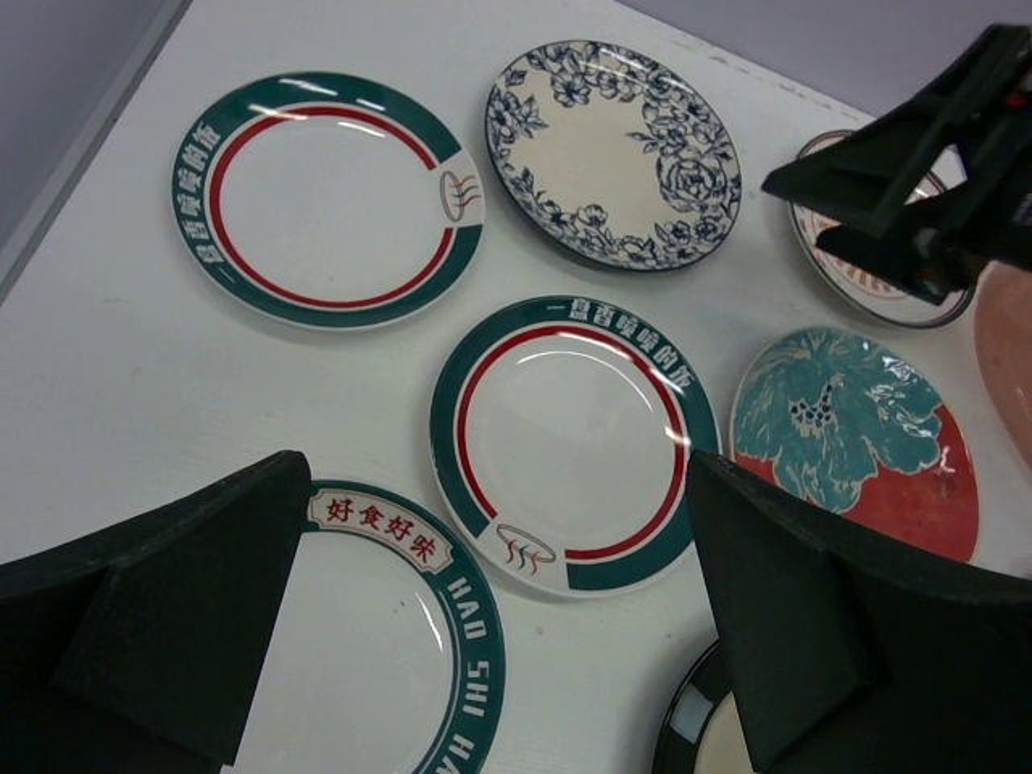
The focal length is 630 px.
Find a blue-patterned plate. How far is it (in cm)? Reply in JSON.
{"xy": [610, 152], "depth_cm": 51.0}
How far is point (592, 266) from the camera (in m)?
0.471
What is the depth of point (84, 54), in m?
0.416
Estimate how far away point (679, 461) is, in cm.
42.9
